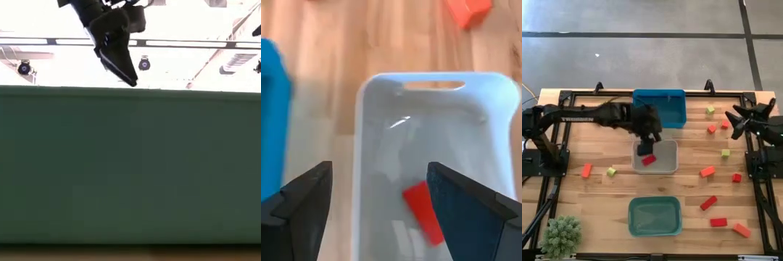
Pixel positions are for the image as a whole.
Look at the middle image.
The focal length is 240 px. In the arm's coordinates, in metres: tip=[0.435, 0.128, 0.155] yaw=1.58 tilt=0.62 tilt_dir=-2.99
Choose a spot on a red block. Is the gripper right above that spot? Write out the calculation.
Red block: at (422, 210)
Spot straight below the gripper: (386, 186)
Offset right in the image ≈ 0.038 m
Offset up in the image ≈ -0.025 m
Image right, in the arm's axes = (cos(yaw), sin(yaw)) = (cos(1.58), sin(1.58)) = (-0.009, 1.000)
Image up, in the arm's axes = (-sin(yaw), cos(yaw)) = (-1.000, -0.009)
Move = offset right × image right + offset up × image up = 0.038 × (-0.009, 1.000) + (-0.025) × (-1.000, -0.009) = (0.025, 0.038) m
Goal = tip + move = (0.435, 0.128) + (0.025, 0.038) = (0.460, 0.166) m
Distance to move = √(0.025² + 0.038²) = 0.045 m
Lined up (within 0.02 m)? 0.045 ≥ 0.02, so no
